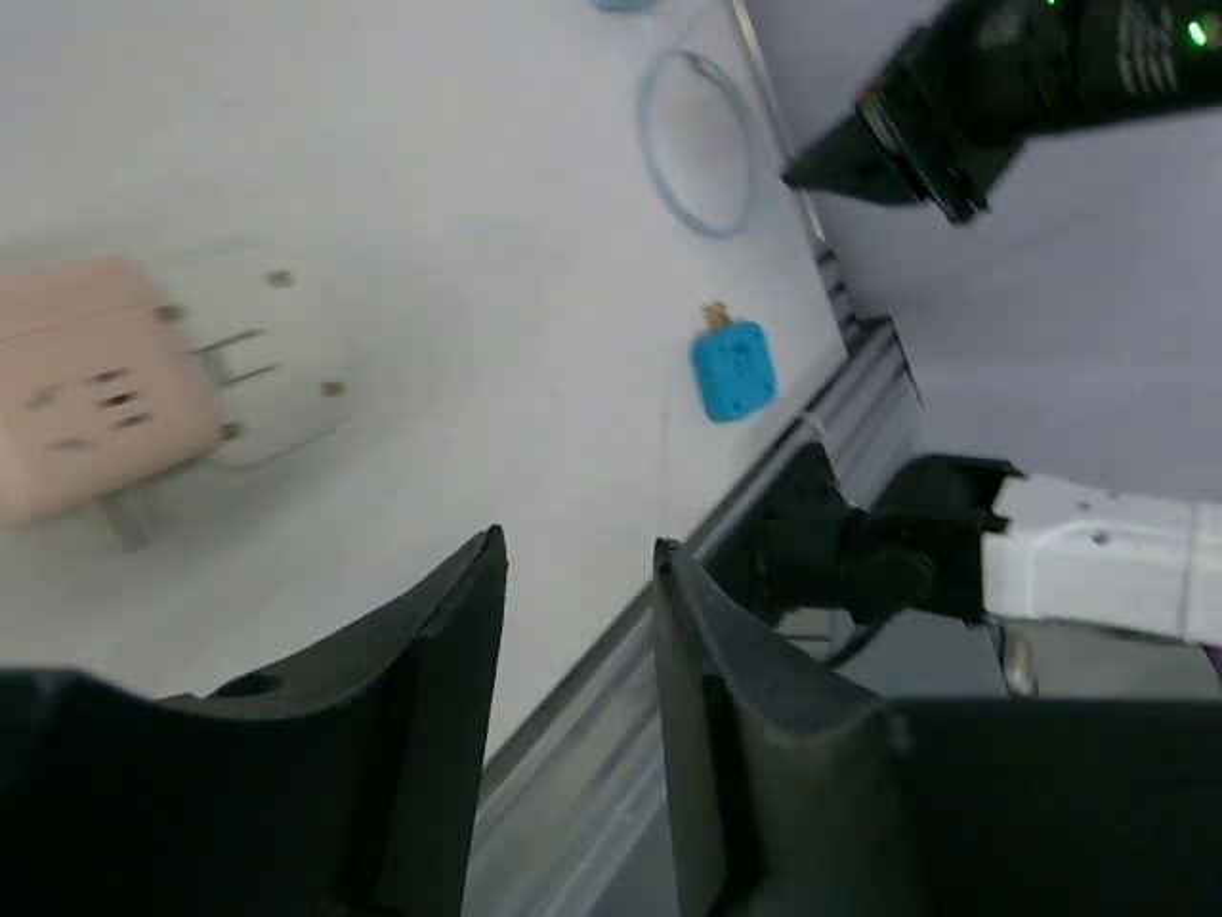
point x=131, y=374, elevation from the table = 57 millimeters
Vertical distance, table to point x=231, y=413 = 30 millimeters
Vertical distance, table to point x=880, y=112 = 156 millimeters
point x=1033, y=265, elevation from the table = 124 millimeters
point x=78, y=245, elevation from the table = 0 millimeters
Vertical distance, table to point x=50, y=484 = 56 millimeters
